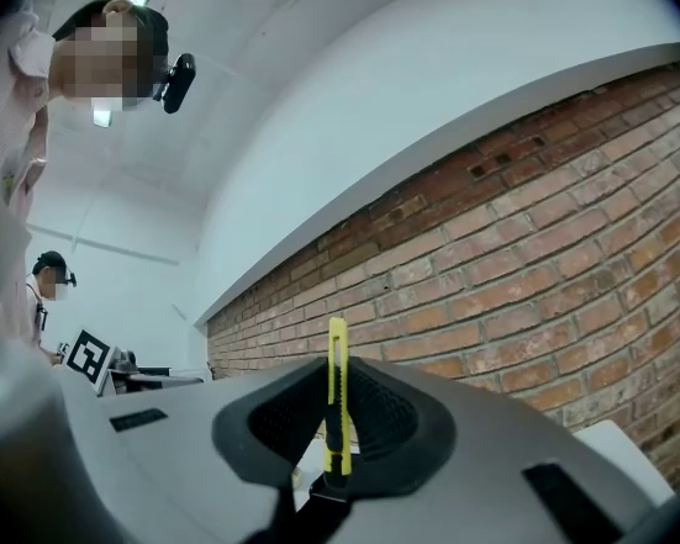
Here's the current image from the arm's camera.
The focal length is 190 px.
pixel (302,315) camera depth (m) ... 0.692
true distance pixel (225,352) to pixel (421,196) (m) ... 1.553
pixel (294,283) camera depth (m) ... 0.761
camera-to-pixel (225,352) distance (m) ... 1.216
pixel (322,336) depth (m) ... 0.605
